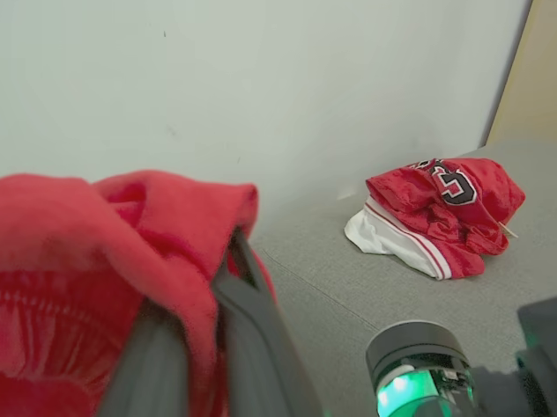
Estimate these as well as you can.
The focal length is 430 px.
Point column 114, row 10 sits 22in from the camera.
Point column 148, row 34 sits 25in from the camera.
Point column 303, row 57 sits 35in from the camera.
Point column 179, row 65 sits 27in from the camera.
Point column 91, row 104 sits 24in from the camera.
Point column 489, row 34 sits 58in from the camera.
